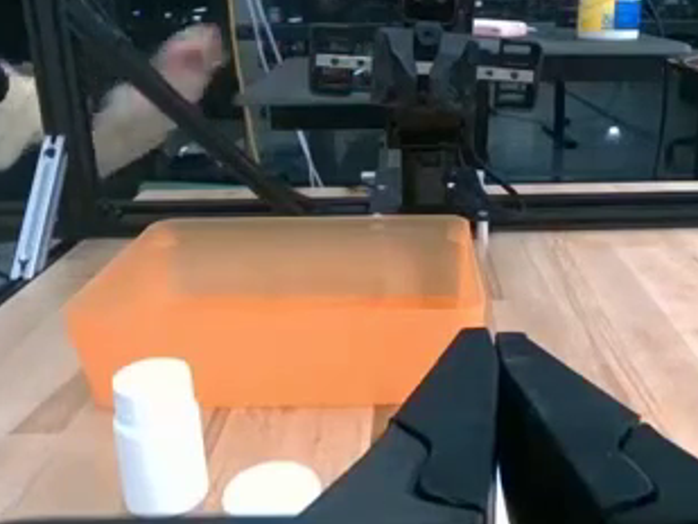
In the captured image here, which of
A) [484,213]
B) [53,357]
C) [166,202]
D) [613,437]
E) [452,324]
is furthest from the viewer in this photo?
[166,202]

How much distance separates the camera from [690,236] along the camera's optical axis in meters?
0.71

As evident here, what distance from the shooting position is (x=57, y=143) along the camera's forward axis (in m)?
0.75

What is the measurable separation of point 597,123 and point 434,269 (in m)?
2.74

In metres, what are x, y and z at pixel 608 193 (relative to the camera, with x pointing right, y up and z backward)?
(0.304, 0.080, -0.821)

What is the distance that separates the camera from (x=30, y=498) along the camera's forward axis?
392mm

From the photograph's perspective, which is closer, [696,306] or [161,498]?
[161,498]

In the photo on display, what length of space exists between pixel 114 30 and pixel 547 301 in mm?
486

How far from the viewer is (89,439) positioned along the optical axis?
0.44 m

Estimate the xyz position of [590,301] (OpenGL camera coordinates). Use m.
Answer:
(0.199, -0.032, -0.581)

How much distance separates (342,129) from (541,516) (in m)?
1.22

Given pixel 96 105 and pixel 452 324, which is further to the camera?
pixel 96 105

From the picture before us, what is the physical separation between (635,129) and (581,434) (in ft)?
10.71

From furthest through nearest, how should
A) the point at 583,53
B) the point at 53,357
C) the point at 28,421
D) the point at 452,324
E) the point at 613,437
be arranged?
the point at 583,53 > the point at 53,357 > the point at 28,421 > the point at 452,324 > the point at 613,437

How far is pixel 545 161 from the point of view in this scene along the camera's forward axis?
3.13 metres

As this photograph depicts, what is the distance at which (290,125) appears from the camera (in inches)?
49.65

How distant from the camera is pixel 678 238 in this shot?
70.8cm

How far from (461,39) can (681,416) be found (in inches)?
12.61

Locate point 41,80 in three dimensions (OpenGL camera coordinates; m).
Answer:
(-0.291, 0.175, -0.727)

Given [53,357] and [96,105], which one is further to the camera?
[96,105]

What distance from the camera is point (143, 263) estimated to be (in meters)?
0.56

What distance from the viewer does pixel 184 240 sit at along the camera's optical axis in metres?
0.61

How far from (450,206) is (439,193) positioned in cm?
2.1
